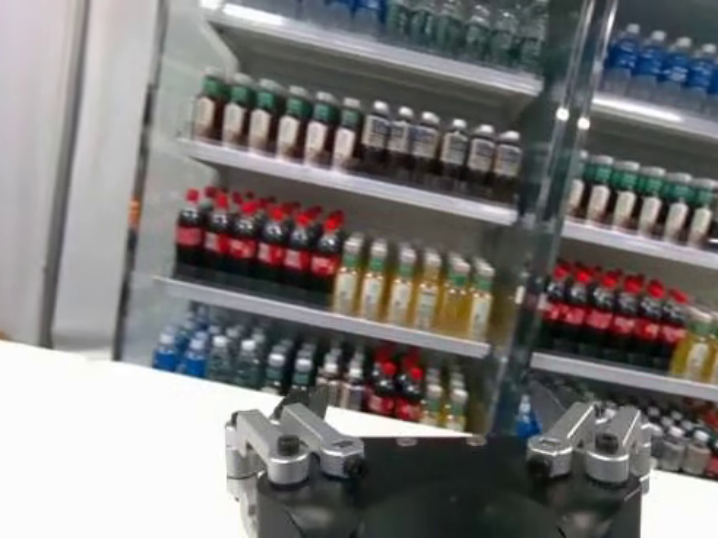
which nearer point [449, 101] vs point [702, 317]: Point [702, 317].
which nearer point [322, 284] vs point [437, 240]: Point [322, 284].
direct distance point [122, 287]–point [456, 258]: 0.86m.
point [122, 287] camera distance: 1.21m.
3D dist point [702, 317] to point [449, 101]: 0.96m.
